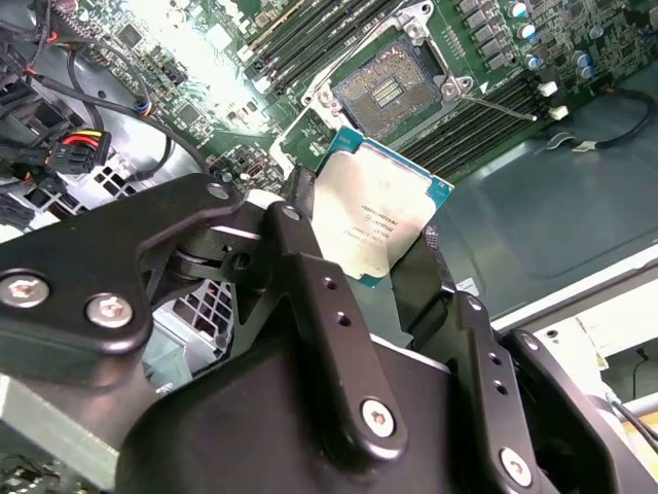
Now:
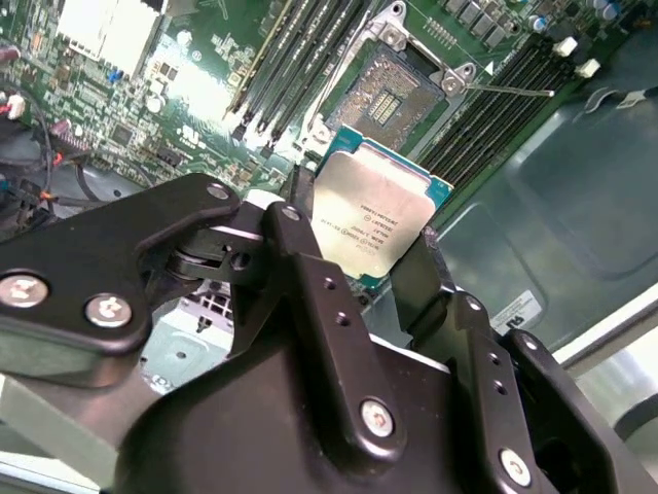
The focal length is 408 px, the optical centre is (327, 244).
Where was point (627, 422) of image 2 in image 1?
hidden
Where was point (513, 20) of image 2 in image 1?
[514, 52]
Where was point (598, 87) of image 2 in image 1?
[562, 131]
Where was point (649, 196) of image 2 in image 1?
[581, 222]
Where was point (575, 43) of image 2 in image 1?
[555, 88]
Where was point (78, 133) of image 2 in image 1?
[83, 18]
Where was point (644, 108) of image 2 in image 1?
[591, 156]
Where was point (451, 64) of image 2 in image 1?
[455, 72]
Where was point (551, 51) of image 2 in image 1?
[536, 89]
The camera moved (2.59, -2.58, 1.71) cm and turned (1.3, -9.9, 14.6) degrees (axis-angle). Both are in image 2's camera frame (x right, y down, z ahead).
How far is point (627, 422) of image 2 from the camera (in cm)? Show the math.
Same point in image 1: hidden, so can't triangulate
Depth by eye ≈ 30.3 cm
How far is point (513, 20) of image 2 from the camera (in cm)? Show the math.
Same point in image 1: (514, 52)
Lens distortion: small
Without the rotation = (514, 52) rotated by (-1.3, 9.9, -14.6) degrees = (543, -7)
Disparity in x = 543 - 513 = 30 px
Pixels from centre = 543 - 327 = 216 px
Depth = (focal length · move right - pixels from centre · move ahead) / disparity = (408 · 2.59 - 216 · 1.71) / 30 = (1056.72 - 369.36) / 30 = 687.36 / 30 = 22.9 cm
